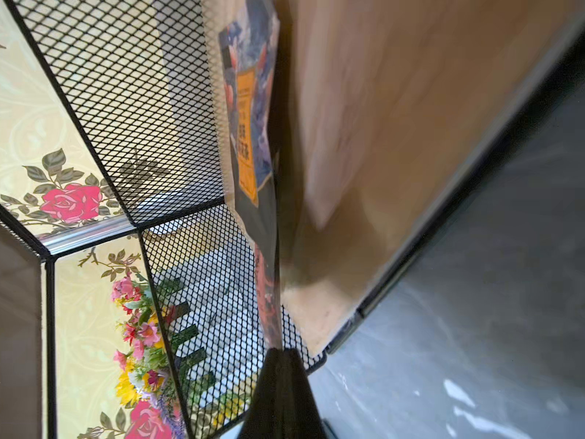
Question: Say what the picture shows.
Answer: The picture shows a dark gripper tip near a thin packet with an orange label on a black mesh-sided shelf, with flowers and rose-patterned wallpaper behind.

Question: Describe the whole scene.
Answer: A dark, thin packet with an orange label stands on a wooden-looking shelf surface against a black wire mesh panel, with a dark pointed gripper tip close to it. Behind the mesh are colourful flowers and cream wallpaper patterned with pink roses. A grey surface with a few pale patches fills the area on the right, and the view appears turned on its side.

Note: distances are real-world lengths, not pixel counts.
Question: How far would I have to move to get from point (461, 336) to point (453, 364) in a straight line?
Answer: 1.4 centimetres

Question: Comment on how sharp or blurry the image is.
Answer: The image is somewhat soft and grainy, with the text on the packet too blurry to read clearly.

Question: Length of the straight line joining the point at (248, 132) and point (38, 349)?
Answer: 17.4 centimetres

